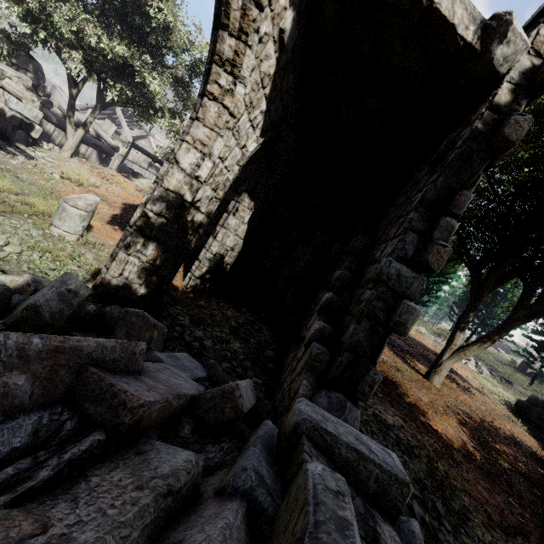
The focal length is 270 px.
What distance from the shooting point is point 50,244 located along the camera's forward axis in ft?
15.7

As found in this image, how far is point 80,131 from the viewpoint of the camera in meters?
10.0

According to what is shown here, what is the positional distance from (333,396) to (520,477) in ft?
23.1

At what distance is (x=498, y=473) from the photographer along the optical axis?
5.83 metres

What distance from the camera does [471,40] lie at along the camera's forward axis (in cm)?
332

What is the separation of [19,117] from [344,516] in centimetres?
1262

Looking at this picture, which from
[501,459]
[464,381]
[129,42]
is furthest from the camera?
[464,381]

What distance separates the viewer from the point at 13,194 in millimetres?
5770

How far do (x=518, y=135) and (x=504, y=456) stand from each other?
789 centimetres

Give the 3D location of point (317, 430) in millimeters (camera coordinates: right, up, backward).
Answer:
(295, -1029, -1766)

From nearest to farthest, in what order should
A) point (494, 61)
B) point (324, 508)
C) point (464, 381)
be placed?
point (324, 508) < point (494, 61) < point (464, 381)

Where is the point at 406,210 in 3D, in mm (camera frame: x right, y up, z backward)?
(2047, 936, -4133)

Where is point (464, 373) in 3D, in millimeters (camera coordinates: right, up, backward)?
(9777, -5158, -13812)

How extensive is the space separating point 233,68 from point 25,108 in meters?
9.39

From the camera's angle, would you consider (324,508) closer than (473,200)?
Yes

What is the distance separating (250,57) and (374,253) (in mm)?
3276

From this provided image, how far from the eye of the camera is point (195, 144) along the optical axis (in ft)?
11.8

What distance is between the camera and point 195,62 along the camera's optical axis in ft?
32.8

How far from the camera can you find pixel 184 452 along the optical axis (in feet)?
4.71

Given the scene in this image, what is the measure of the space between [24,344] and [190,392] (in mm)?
1125

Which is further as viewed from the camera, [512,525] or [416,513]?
[512,525]

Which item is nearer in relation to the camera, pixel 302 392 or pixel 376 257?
pixel 302 392

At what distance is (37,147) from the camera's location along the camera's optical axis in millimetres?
9375
